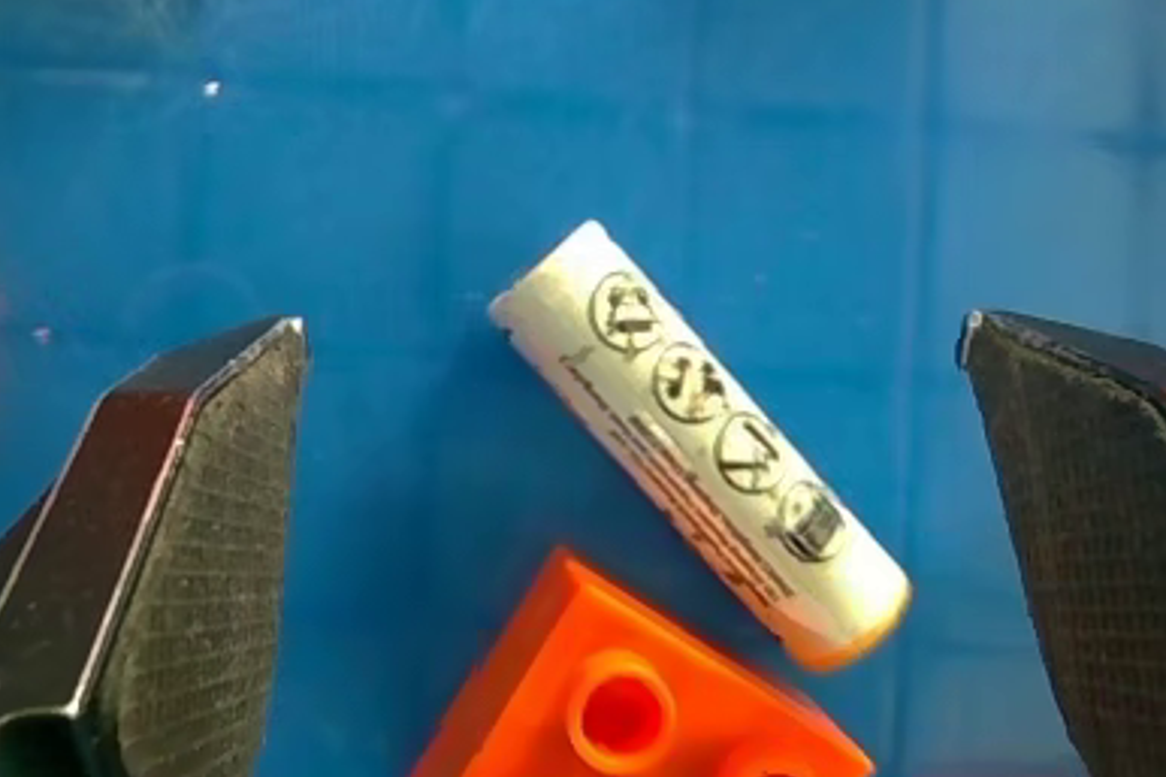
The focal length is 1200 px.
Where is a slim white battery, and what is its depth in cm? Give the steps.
Location: (702, 445)
Edge pixels: (539, 264), (873, 646)
Span in pixels = √((873 − 539)² + (646 − 264)²) = 507 px
True span ≈ 5.2 cm
Distance from the camera = focal length × true span ÷ span in pixels = 1200 × 5.2 ÷ 507 = 12.3 cm
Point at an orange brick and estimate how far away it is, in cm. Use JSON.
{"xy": [629, 769], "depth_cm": 11.2}
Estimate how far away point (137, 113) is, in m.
0.13
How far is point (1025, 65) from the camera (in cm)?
14.0
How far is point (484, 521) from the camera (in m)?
0.13
